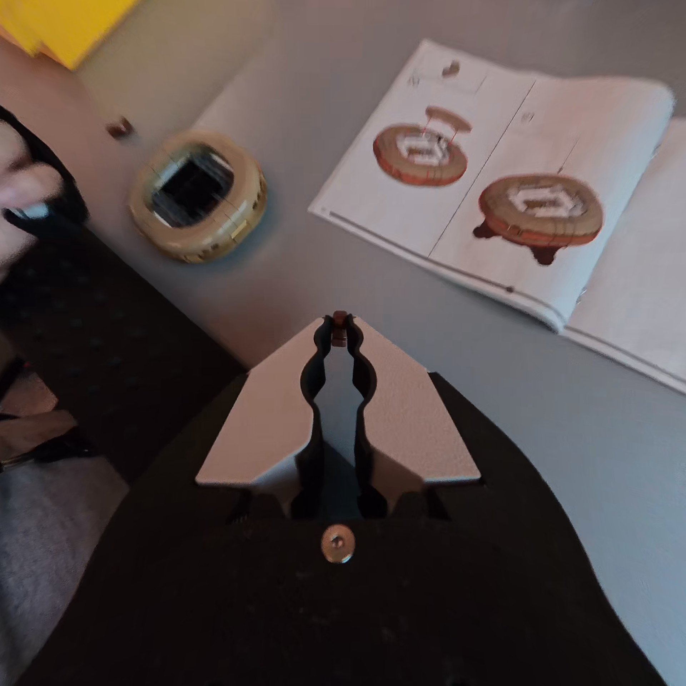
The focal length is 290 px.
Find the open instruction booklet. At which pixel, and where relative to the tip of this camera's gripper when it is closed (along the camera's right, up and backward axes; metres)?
[501, 178], offset (0.113, 0.103, -0.049)

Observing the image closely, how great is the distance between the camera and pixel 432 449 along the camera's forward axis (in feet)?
0.232

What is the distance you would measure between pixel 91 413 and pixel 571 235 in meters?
0.326

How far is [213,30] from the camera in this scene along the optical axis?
0.906ft

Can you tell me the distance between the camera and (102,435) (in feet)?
0.600

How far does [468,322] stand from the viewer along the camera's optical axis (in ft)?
0.618

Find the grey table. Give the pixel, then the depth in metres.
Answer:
(482,371), 0.181 metres

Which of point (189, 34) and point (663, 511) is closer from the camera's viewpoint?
point (663, 511)

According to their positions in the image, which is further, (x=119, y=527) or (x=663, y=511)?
(x=663, y=511)

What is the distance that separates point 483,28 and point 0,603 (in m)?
0.499

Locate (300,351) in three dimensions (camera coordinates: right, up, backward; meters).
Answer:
(-0.016, -0.003, -0.106)

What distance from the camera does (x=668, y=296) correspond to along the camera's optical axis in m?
0.175

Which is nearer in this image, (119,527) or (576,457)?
(119,527)

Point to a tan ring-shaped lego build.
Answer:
(198,194)

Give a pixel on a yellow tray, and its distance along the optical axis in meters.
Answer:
(63, 26), 0.268 meters

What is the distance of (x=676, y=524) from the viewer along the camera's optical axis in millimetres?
151

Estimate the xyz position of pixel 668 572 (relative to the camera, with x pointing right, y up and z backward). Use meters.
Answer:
(0.167, -0.118, -0.148)

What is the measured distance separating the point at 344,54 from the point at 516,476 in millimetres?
337

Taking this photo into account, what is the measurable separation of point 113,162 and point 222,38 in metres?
0.156

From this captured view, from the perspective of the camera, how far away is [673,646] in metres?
0.141

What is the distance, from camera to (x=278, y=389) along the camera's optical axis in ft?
0.293
